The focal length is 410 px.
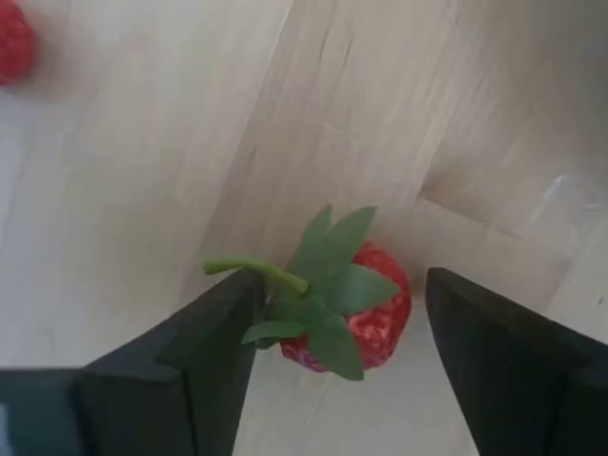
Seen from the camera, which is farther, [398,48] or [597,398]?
[398,48]

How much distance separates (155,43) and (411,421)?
122 millimetres

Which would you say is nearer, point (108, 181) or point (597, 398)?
point (597, 398)

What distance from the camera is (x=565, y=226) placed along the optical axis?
0.367 ft

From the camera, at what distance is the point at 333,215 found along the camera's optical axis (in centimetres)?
10.7

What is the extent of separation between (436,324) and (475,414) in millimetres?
21

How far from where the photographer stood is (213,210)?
10.4 cm

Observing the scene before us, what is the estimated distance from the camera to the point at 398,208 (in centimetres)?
10.8

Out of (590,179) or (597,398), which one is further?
(590,179)

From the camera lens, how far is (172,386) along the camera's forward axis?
5.9 cm

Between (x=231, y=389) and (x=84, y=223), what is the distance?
5.5 cm

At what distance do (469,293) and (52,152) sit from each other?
0.339 ft

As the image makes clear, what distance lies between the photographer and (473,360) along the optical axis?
3.20 inches

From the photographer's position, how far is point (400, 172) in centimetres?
10.6

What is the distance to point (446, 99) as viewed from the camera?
10.3 centimetres

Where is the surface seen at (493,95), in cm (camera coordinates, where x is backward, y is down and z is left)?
(-10.3, -3.3, -4.7)

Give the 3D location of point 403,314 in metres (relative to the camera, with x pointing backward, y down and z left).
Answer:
(-0.102, 0.021, -0.025)

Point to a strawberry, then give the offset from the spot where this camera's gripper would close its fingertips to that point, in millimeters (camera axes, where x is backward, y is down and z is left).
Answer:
(346, 310), offset (11, 1, -1)
